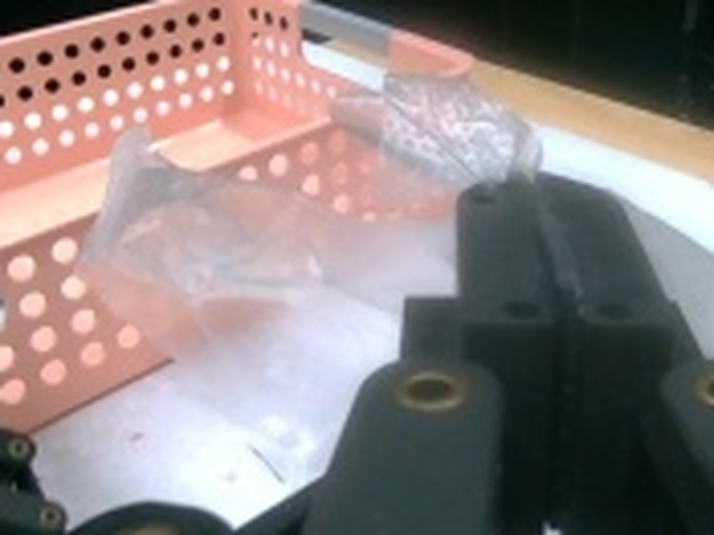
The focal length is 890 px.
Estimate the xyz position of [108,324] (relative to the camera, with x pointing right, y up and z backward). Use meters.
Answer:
(-0.090, -0.021, -0.340)

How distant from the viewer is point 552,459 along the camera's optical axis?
8.3 centimetres

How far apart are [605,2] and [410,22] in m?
0.34

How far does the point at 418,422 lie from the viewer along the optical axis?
0.07 metres

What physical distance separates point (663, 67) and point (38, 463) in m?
1.62

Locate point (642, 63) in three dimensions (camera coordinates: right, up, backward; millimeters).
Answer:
(551, 394, -1644)

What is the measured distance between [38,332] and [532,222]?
26.1 cm

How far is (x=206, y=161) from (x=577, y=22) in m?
1.09

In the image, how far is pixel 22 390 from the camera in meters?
0.33

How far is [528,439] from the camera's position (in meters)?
0.08

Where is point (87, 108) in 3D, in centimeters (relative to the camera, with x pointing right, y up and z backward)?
(-15.0, 9.1, -51.7)

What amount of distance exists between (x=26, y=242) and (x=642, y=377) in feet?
0.87

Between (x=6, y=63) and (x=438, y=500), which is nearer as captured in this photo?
(x=438, y=500)

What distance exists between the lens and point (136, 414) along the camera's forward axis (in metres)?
0.35

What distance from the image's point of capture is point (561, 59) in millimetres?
1505

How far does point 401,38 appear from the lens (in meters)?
0.44

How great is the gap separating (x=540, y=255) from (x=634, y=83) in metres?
1.68

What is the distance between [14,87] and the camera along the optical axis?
48.8 cm

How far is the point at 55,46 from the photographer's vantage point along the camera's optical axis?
19.29 inches
